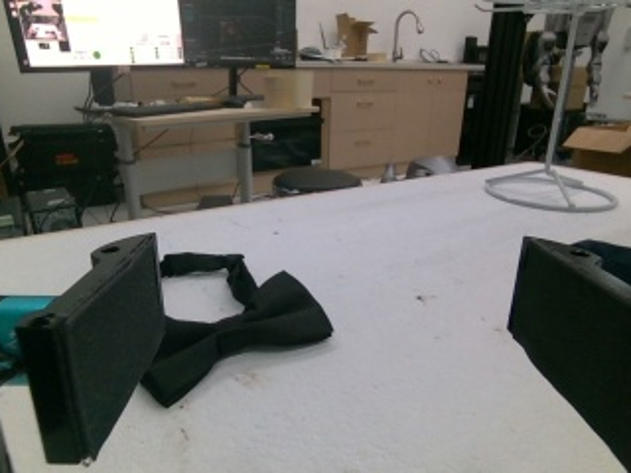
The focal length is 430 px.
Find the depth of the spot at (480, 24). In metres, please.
3.692 metres.

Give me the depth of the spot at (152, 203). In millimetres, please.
2512 millimetres.

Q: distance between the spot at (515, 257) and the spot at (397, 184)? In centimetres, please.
23.6 centimetres.

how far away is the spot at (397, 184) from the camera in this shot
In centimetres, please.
55.8 centimetres.

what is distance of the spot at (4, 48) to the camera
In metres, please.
2.347 metres.

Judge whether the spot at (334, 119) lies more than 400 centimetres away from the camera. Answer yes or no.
No.

